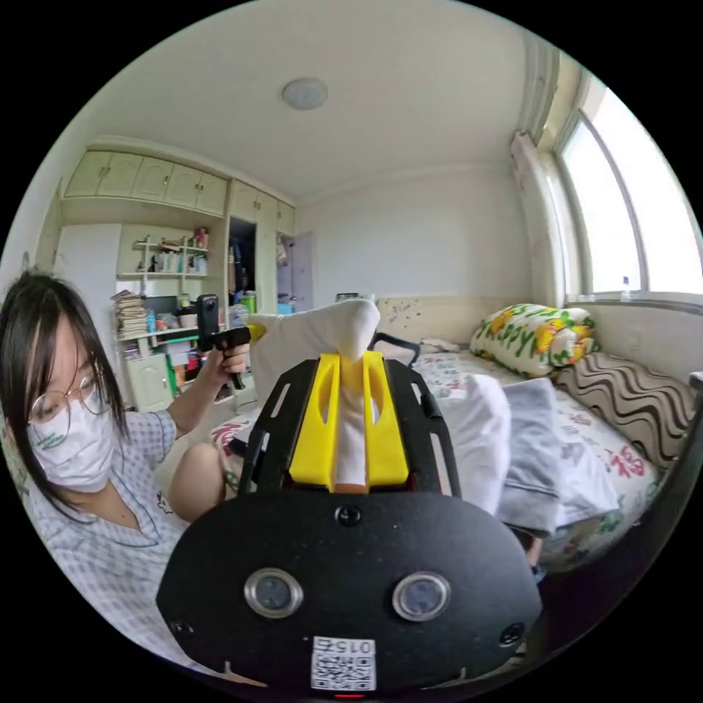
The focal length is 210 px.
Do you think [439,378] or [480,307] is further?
[480,307]

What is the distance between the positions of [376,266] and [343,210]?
49.89 inches

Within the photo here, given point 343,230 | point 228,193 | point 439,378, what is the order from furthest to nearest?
point 343,230
point 228,193
point 439,378

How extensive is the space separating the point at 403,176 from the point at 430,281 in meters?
1.88

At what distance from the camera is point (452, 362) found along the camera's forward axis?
2.00 m

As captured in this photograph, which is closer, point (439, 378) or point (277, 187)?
point (439, 378)

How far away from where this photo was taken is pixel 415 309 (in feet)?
9.40

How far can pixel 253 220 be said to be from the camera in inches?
106.74

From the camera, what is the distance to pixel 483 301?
8.008ft

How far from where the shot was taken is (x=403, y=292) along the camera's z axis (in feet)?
9.73

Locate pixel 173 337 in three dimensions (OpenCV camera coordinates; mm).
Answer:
(-2320, -253, 2090)

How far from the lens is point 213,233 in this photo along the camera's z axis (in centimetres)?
248.7

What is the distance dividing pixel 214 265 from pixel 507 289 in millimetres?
4248

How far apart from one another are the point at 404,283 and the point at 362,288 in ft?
2.26

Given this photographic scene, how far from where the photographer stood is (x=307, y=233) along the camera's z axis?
345.1 cm

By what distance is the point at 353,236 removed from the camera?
3.14 meters

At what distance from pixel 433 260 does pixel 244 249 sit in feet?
9.63

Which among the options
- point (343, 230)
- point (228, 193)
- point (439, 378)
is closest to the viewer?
point (439, 378)

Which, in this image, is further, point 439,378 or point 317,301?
point 317,301

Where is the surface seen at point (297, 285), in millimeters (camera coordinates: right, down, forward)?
(-1029, -1364, 3736)

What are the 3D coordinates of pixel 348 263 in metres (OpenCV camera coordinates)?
(-0.044, -1.566, 3.267)

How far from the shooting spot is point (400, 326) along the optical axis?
3017mm

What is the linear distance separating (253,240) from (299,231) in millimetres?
1006
